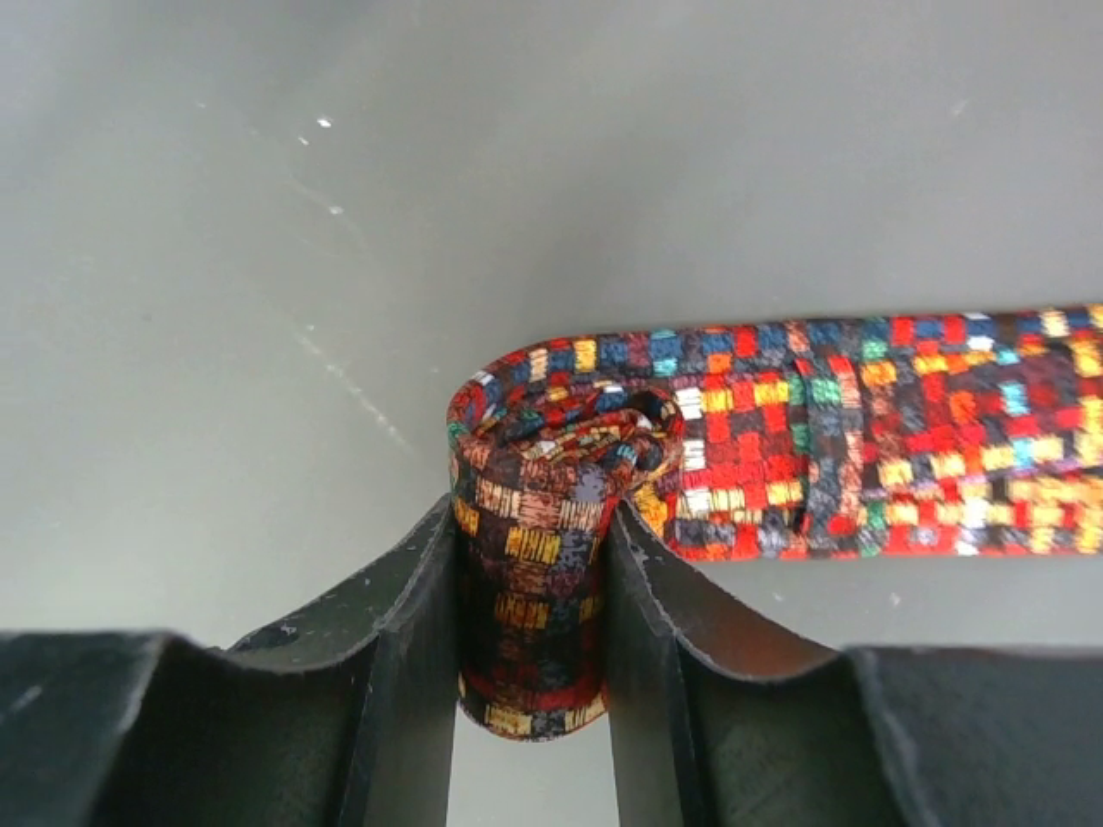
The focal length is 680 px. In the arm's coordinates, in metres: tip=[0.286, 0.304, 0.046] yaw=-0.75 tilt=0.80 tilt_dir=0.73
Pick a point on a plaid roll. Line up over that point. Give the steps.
Plaid roll: at (898, 435)
Going straight down, the gripper lands at: (534, 510)
Offset right in the picture: about 0.095 m
Offset up in the picture: about 0.015 m
Picture right, in the arm's axes = (cos(yaw), sin(yaw)) = (cos(-0.75), sin(-0.75)) = (0.732, -0.682)
Picture up, in the arm's axes = (-sin(yaw), cos(yaw)) = (0.682, 0.732)
Move = offset right * picture right + offset up * picture up = 0.095 * (0.732, -0.682) + 0.015 * (0.682, 0.732) = (0.080, -0.054) m
New position = tip + move = (0.286, 0.304) + (0.080, -0.054) = (0.366, 0.250) m
Length of the move = sqrt(0.080^2 + (-0.054)^2) = 0.097 m
Lined up to begin with (within 0.02 m)? 0.097 >= 0.02, so no
